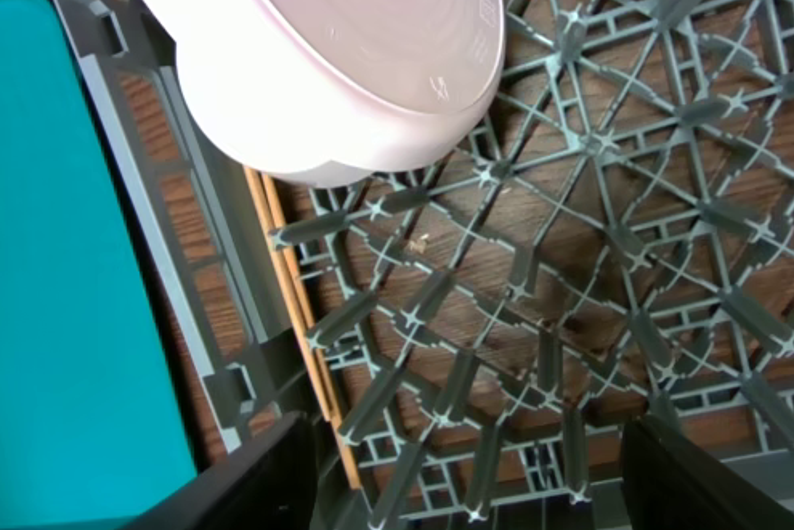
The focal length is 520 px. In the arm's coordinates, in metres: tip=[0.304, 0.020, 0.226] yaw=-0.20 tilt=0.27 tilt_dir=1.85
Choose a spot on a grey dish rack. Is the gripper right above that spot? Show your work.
Grey dish rack: pixel (603, 252)
Where the gripper would land: (519, 237)
Error right in the image ≈ 0.050 m
Error up in the image ≈ -0.007 m
Image right, in the arm's axes = (cos(yaw), sin(yaw)) = (cos(-0.20), sin(-0.20)) = (0.980, -0.199)
Image up, in the arm's axes = (-sin(yaw), cos(yaw)) = (0.199, 0.980)
Move = error right × image right + error up × image up = 0.050 × (0.980, -0.199) + (-0.007) × (0.199, 0.980) = (0.048, -0.017) m
Goal = tip + move = (0.304, 0.020) + (0.048, -0.017) = (0.352, 0.003) m
Length of the move = √(0.048² + (-0.017)²) = 0.051 m
Lined up (within 0.02 m)? 0.051 ≥ 0.02, so no
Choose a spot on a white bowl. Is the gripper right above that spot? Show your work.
White bowl: pixel (345, 60)
Where the gripper would land: (519, 237)
Error right in the image ≈ -0.050 m
Error up in the image ≈ 0.080 m
Image right, in the arm's axes = (cos(yaw), sin(yaw)) = (cos(-0.20), sin(-0.20)) = (0.980, -0.199)
Image up, in the arm's axes = (-sin(yaw), cos(yaw)) = (0.199, 0.980)
Move = error right × image right + error up × image up = -0.050 × (0.980, -0.199) + 0.080 × (0.199, 0.980) = (-0.033, 0.088) m
Goal = tip + move = (0.304, 0.020) + (-0.033, 0.088) = (0.271, 0.108) m
Length of the move = √((-0.033)² + 0.088²) = 0.094 m
Lined up (within 0.02 m)? 0.094 ≥ 0.02, so no
